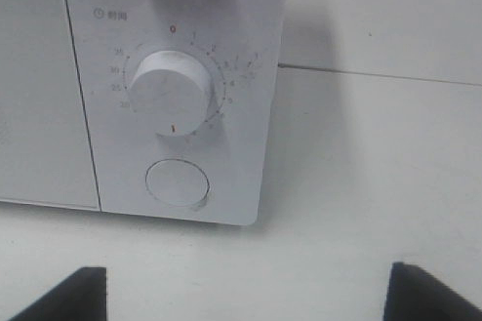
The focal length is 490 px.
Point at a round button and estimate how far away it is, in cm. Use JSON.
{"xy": [178, 180], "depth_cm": 27.0}
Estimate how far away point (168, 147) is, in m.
0.257
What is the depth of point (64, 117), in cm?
25.1
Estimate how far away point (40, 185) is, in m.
0.282
